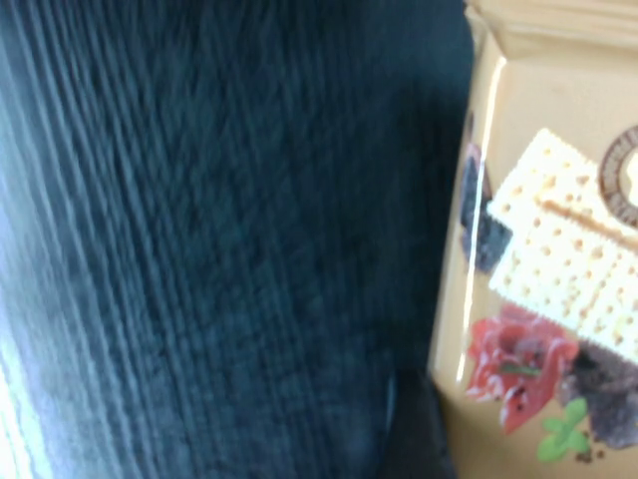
[request] Estimate depth: the spot at 165,78. (in mm)
[reply] about 151 millimeters
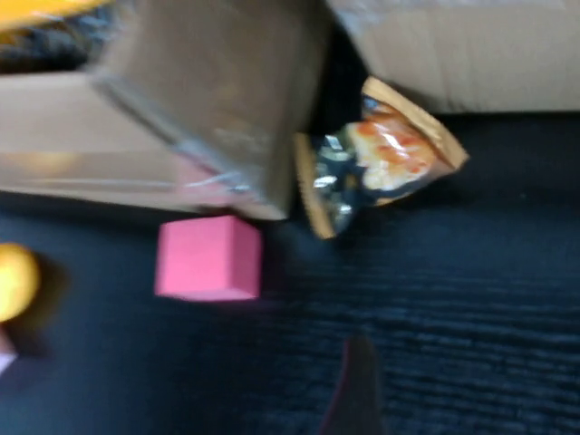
[request] Estimate depth: the spot at 312,227. (in mm)
[reply] about 294 millimeters
